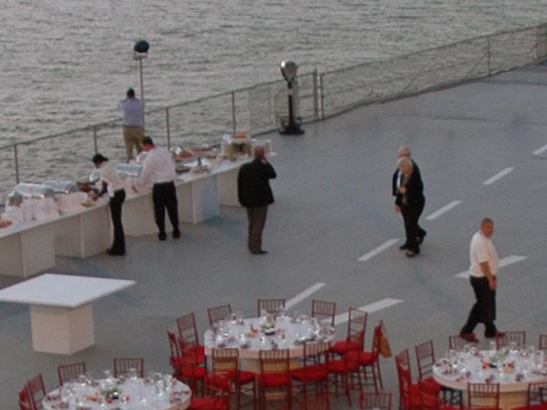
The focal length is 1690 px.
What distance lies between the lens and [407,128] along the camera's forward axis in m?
34.2

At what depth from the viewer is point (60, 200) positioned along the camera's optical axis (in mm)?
25692

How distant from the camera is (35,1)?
266 ft

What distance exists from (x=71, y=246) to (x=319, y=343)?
7.68 metres

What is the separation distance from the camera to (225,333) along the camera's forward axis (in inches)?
780

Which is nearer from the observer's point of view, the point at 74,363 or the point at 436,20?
the point at 74,363

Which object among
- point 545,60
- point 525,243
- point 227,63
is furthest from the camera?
point 227,63

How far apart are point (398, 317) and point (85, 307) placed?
4086 millimetres

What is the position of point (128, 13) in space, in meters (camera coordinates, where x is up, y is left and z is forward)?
(8.22, 6.19, 74.05)

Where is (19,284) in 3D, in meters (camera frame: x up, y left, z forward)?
(-1.02, 3.22, 21.88)

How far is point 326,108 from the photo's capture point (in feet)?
121

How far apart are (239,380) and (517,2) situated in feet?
180

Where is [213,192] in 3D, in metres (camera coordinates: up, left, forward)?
(0.21, 0.99, 28.34)

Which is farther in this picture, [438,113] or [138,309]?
[438,113]

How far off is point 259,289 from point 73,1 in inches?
2281

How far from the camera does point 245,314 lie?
22701mm

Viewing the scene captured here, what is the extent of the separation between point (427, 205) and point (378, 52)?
3289 cm

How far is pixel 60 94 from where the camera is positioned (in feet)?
183

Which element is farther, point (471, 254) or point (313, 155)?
point (313, 155)

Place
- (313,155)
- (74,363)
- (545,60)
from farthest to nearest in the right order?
(545,60) → (313,155) → (74,363)

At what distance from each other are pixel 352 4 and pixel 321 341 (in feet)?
182

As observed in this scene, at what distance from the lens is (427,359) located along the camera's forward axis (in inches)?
811

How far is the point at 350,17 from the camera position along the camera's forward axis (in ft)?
230
